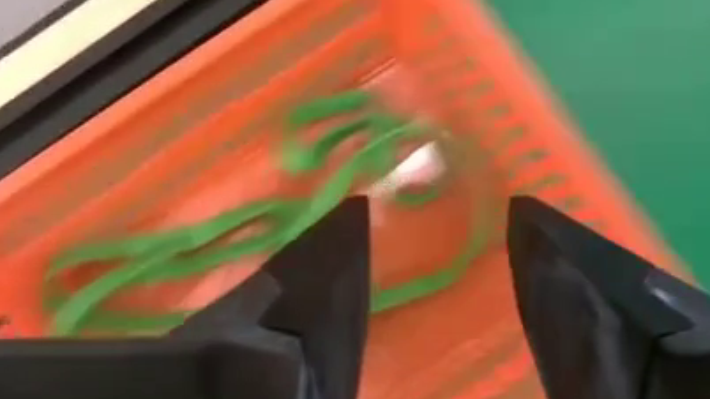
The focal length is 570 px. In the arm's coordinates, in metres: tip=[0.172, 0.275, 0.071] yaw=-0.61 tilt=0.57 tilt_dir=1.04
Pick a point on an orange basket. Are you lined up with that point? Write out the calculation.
Orange basket: at (378, 25)
Going straight down, the gripper lands at: (432, 236)
Offset right in the image: about -0.015 m
Offset up in the image: about 0.057 m
Image right, in the arm's axes = (cos(yaw), sin(yaw)) = (cos(-0.61), sin(-0.61)) = (0.820, -0.573)
Image up, in the arm's axes = (-sin(yaw), cos(yaw)) = (0.573, 0.820)
Move = offset right * image right + offset up * image up = -0.015 * (0.820, -0.573) + 0.057 * (0.573, 0.820) = (0.020, 0.055) m
Goal = tip + move = (0.172, 0.275) + (0.020, 0.055) = (0.192, 0.330) m
Length of the move = sqrt(0.020^2 + 0.055^2) = 0.059 m
Lined up (within 0.02 m)? 0.059 >= 0.02, so no
